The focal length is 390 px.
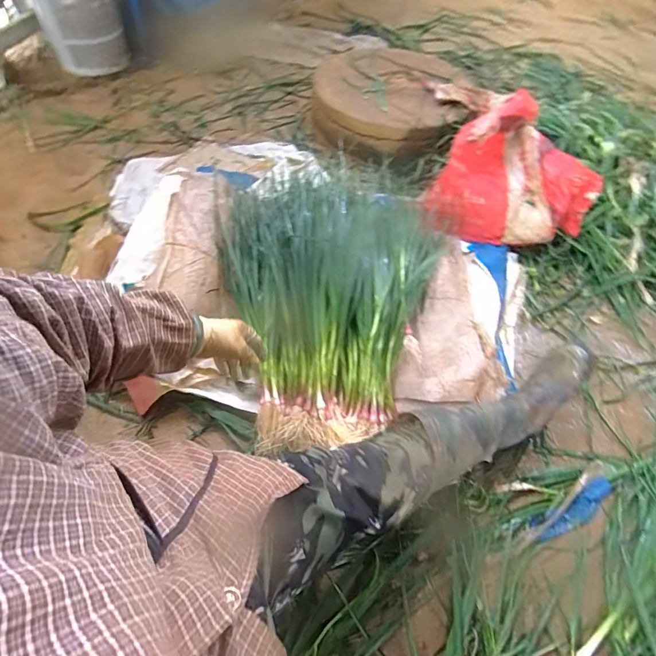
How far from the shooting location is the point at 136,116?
1324 mm

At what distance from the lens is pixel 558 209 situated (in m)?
1.007

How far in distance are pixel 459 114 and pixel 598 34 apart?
1284 millimetres

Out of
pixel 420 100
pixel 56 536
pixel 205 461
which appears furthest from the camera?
pixel 420 100

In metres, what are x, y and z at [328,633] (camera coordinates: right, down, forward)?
(0.001, 0.486, 0.626)

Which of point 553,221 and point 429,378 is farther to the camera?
point 553,221

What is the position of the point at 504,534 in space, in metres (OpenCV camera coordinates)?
(0.331, 0.387, 0.739)

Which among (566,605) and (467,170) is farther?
(467,170)

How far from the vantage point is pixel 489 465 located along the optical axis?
813 mm

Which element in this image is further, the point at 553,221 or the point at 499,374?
the point at 553,221

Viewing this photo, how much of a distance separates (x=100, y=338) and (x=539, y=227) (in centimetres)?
104.7

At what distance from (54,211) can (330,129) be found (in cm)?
85.0

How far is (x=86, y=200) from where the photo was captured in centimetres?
108.9

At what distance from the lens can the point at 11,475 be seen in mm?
171

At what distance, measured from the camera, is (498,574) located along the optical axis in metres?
0.711

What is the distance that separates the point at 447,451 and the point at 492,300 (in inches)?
20.37

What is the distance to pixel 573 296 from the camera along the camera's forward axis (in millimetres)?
1056

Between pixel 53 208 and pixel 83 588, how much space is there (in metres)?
1.190

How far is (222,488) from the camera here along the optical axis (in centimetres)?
41.5

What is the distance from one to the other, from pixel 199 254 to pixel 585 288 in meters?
1.000

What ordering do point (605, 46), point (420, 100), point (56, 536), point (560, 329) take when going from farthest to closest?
point (605, 46) > point (420, 100) > point (560, 329) > point (56, 536)

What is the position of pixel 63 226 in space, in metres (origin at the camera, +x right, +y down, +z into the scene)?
(-0.703, -0.269, 1.047)

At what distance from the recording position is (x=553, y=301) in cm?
104.3
